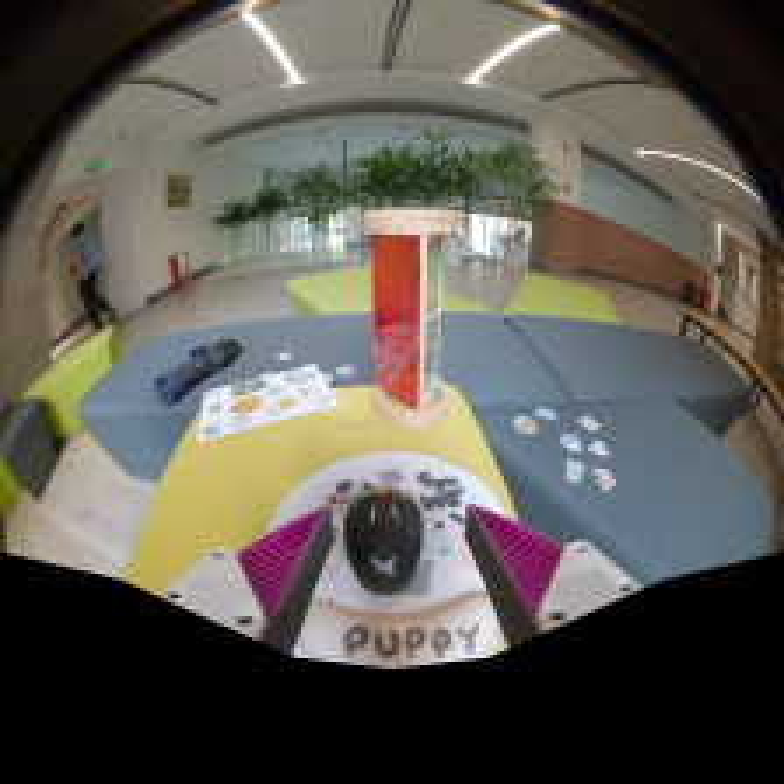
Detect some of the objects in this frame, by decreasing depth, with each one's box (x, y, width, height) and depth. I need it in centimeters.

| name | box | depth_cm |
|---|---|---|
| green potted plant | [290, 164, 53, 88] | 497.9 |
| green potted plant | [248, 189, 42, 67] | 495.5 |
| green potted plant | [214, 196, 38, 66] | 495.1 |
| red fire extinguisher box | [168, 252, 24, 38] | 406.9 |
| framed wall picture | [168, 175, 24, 31] | 351.4 |
| green potted plant | [476, 140, 80, 126] | 309.3 |
| lime green ottoman | [284, 266, 206, 49] | 115.6 |
| lime green ottoman | [500, 273, 120, 49] | 112.6 |
| small sticker | [514, 416, 25, 18] | 44.4 |
| small sticker | [560, 434, 21, 18] | 40.1 |
| small sticker | [567, 462, 17, 21] | 35.8 |
| red wooden display stand | [364, 210, 94, 200] | 29.0 |

